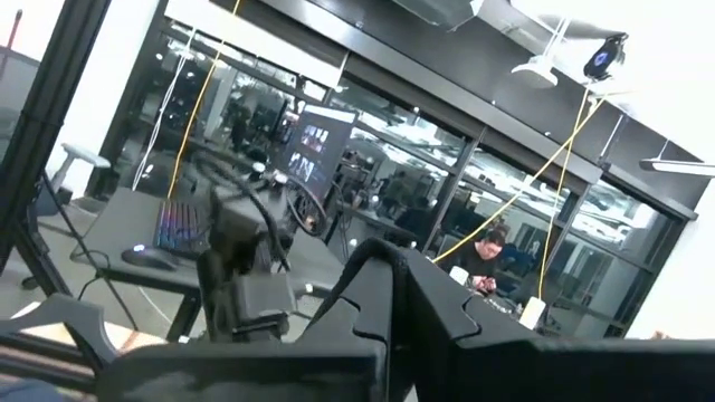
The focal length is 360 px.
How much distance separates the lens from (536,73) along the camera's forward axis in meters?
2.381

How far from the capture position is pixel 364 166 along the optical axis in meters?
3.681

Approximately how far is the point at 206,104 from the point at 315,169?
2.638 m

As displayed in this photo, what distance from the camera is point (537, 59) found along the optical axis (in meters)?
2.424

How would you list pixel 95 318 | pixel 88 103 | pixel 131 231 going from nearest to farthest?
pixel 95 318 < pixel 131 231 < pixel 88 103

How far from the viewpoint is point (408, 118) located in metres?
3.668

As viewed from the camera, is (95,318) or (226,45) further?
(226,45)

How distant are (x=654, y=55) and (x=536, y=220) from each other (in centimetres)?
179.9

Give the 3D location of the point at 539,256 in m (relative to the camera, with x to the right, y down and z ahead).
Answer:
(1.933, 0.614, 3.995)

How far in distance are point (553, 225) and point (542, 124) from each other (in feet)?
3.661

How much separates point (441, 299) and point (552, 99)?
4303mm

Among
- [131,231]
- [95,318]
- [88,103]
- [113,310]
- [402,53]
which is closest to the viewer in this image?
[95,318]

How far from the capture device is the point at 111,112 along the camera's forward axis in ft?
9.806

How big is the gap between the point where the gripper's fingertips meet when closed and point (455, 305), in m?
0.040

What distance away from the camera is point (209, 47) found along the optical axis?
322.8cm

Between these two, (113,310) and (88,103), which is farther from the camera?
(88,103)

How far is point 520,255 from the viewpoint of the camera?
394.9 centimetres

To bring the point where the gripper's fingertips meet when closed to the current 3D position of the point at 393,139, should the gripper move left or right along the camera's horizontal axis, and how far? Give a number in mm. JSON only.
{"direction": "right", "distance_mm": 287}

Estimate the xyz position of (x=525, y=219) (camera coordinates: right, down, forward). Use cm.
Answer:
(174.8, 20.1, 391.8)

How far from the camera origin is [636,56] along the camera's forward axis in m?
3.069

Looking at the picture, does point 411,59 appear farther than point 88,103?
Yes

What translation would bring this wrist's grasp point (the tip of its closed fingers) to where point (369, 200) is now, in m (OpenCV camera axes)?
(0.039, -0.023, 3.637)

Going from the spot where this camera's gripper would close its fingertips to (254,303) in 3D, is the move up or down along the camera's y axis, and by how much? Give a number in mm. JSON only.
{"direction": "down", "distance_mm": 69}

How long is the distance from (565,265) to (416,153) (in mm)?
2200

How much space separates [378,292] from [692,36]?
3.754 m

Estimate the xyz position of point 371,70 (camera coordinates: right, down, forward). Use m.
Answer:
(0.067, -1.252, 3.484)

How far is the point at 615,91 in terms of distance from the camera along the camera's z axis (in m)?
3.606
